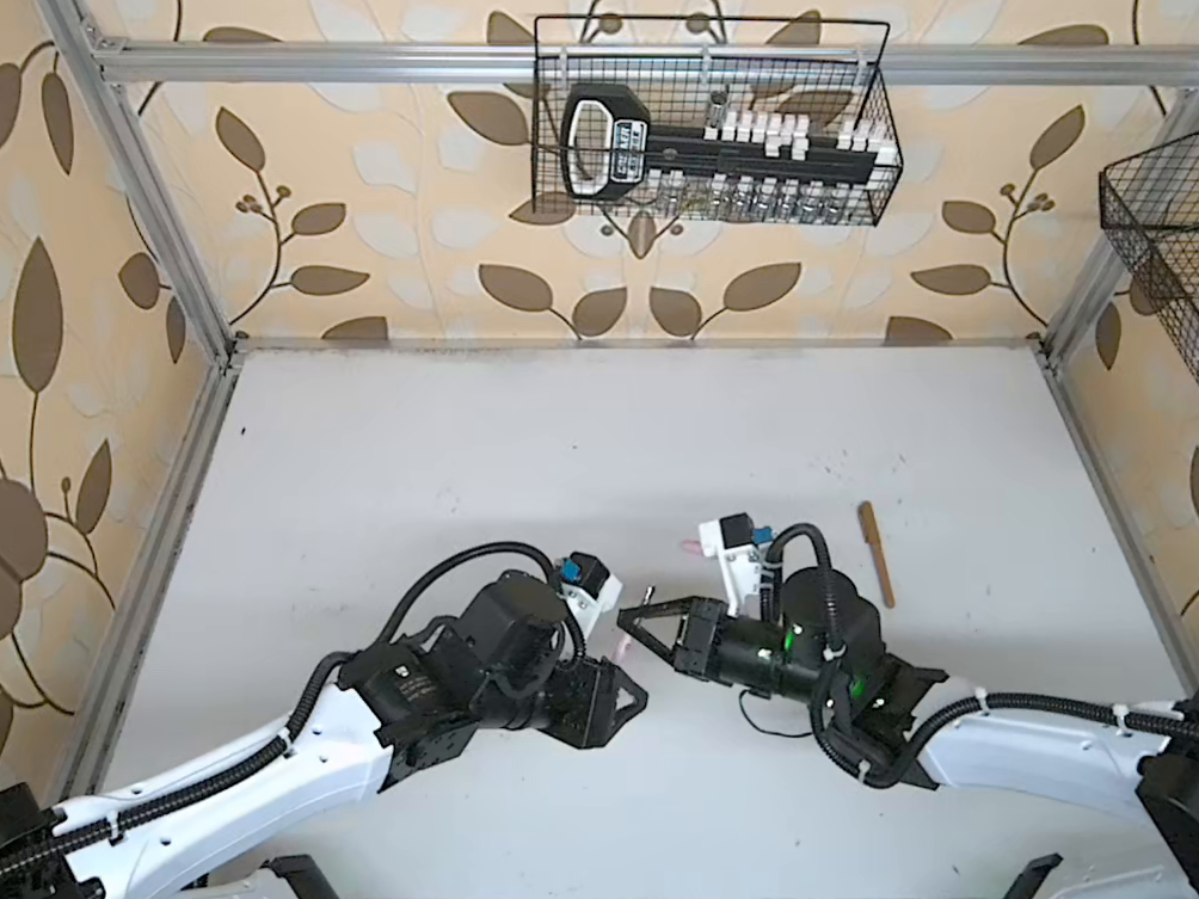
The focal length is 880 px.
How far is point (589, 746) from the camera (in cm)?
68.0
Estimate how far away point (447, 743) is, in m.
0.58
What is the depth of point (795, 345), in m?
1.24
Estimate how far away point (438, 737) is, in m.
0.57
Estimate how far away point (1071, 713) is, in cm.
53.1
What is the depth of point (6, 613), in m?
0.85
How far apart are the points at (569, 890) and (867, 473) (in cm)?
59.1
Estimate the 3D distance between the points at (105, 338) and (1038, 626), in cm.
108.6
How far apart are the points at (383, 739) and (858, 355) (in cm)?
89.1
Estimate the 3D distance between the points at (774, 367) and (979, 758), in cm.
71.9
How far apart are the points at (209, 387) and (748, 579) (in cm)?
85.0
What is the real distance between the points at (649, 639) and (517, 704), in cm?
15.6
